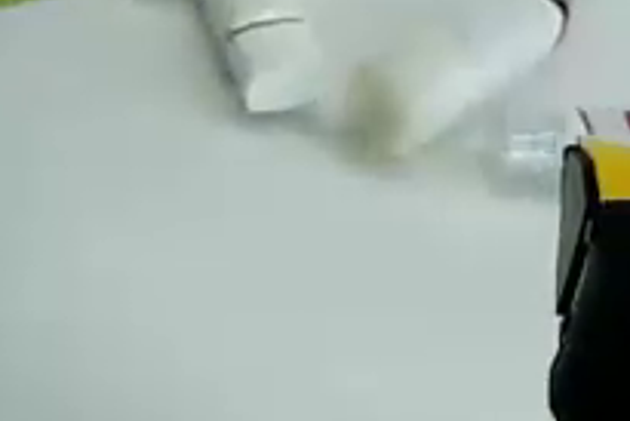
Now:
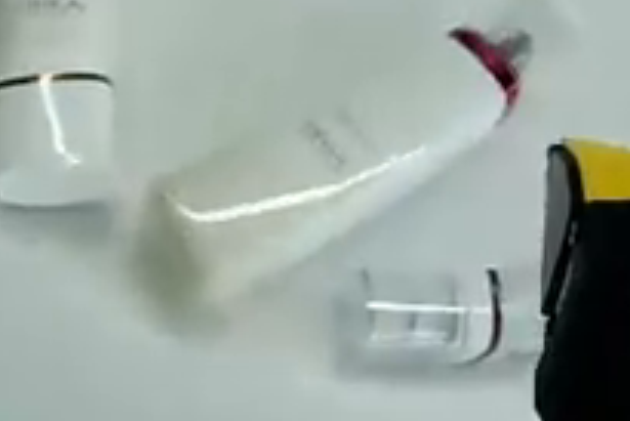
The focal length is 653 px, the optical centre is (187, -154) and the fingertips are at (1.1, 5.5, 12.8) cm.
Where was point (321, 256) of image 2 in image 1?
[463, 122]
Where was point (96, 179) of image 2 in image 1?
[316, 78]
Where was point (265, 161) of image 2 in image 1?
[428, 46]
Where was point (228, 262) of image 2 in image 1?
[415, 111]
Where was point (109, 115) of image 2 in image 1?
[314, 41]
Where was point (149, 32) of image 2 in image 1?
[311, 10]
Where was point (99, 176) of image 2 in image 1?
[317, 76]
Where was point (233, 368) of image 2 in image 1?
[417, 192]
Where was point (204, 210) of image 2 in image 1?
[397, 71]
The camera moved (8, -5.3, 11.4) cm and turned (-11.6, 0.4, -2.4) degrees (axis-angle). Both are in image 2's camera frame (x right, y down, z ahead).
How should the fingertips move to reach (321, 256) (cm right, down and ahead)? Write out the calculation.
Same point in image 1: (463, 122)
Lens distortion: significant, but it mostly cancels in the depth
Corrected for the turn = (463, 122) rotated by (11.6, -0.4, 2.4) degrees = (432, -14)
Shift in y = -14 - 256 = -270 px
Pixels from centre = -14 - (-154) = 140 px
Depth = (focal length * move down - pixels from centre * move ahead) / shift = (653 * (-5.3) - 140 * 11.4) / (-270) = (-3460.9 - 1596) / (-270) = -5056.9 / (-270) = 18.7 cm
Right of the camera ≈ 4.5 cm
Down from the camera ≈ 14.0 cm
Offset = (right, down, depth) - fingertips = (4.5, 14.0, 18.7) - (1.1, 5.5, 12.8) = (3.4, 8.5, 5.9) cm
If I closed now, would that point be between the fingertips? no
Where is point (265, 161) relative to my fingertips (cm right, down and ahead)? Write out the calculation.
Same point in image 1: (428, 46)
Lens distortion: significant, but it mostly cancels in the depth
Corrected for the turn = (428, 46) rotated by (11.6, -0.4, 2.4) degrees = (408, -83)
Shift in y = -83 - 161 = -244 px
Pixels from centre = -83 - (-154) = 71 px
Depth = (focal length * move down - pixels from centre * move ahead) / shift = (653 * (-5.3) - 71 * 11.4) / (-244) = (-3460.9 - 809.4) / (-244) = -4270.3 / (-244) = 17.5 cm
Right of the camera ≈ 2.3 cm
Down from the camera ≈ 9.3 cm
Offset = (right, down, depth) - fingertips = (2.3, 9.3, 17.5) - (1.1, 5.5, 12.8) = (1.2, 3.8, 4.7) cm
If I closed now, would that point be between the fingertips? no
